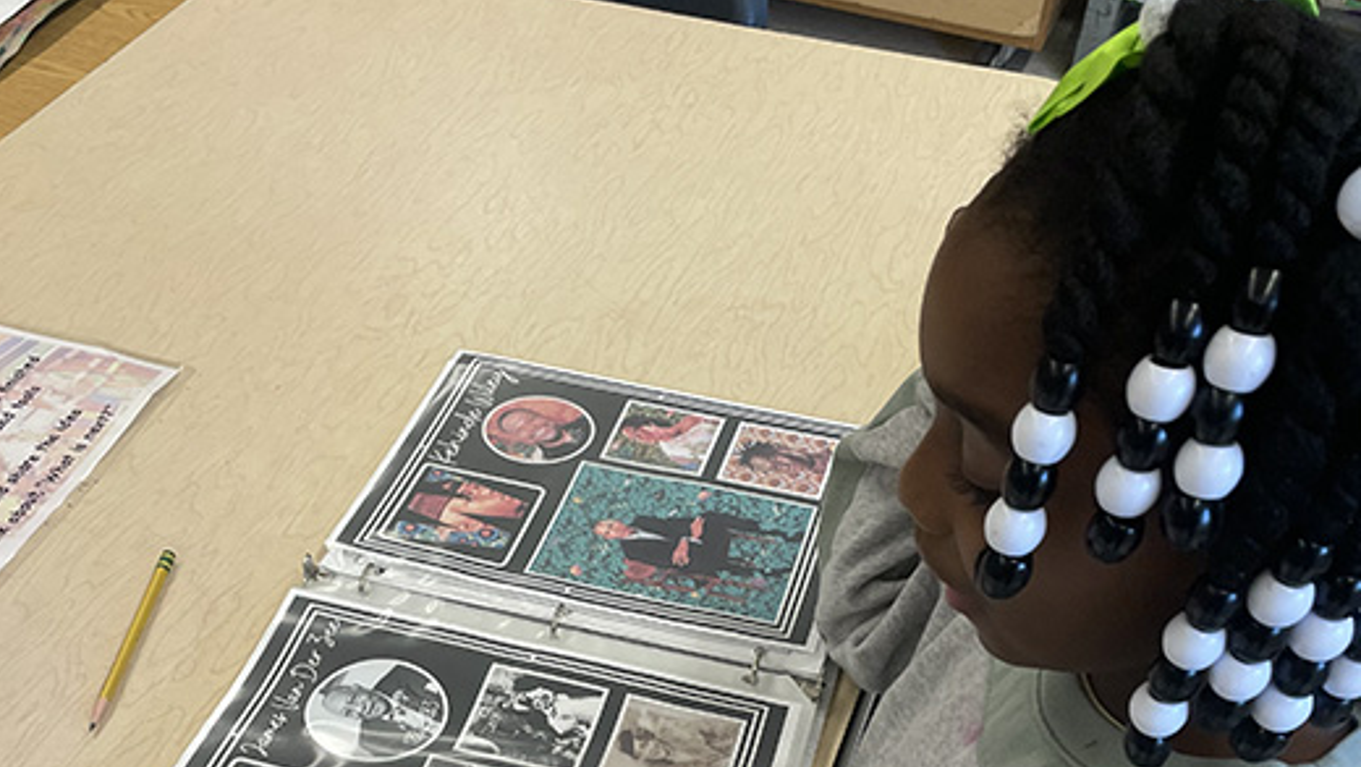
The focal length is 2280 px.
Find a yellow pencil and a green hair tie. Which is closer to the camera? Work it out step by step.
Yellow pencil: pixel (132, 637), depth ≈ 118.3 cm
Green hair tie: pixel (1134, 32), depth ≈ 88.8 cm
Compare the depths: 88.8 < 118.3
Closer to the camera: green hair tie
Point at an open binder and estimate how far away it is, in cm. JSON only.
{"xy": [493, 763], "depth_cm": 110.6}
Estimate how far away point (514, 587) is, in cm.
122.0
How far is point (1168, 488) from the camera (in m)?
0.841
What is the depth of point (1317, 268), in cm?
79.5
